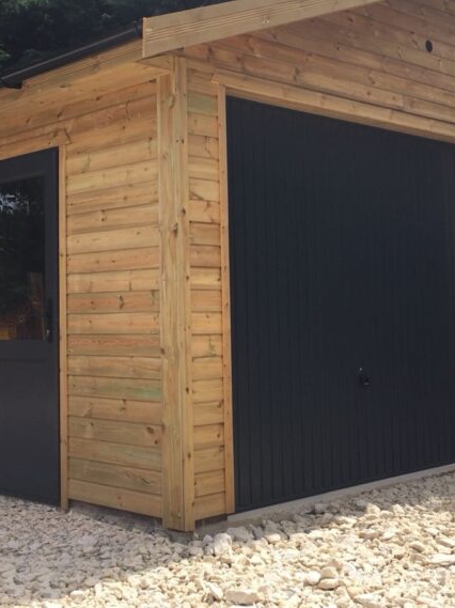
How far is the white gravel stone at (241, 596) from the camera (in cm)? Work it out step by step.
Endpoints: (223, 596), (259, 598)
Real size ≈ 15.0 cm
Size in the image = √((259 - 223)² + (598 - 596)²) = 36 px
Focal length ≈ 880 px
Depth = focal length × real size / size in the image = 880 × 15.0 / 36 = 366.7 cm
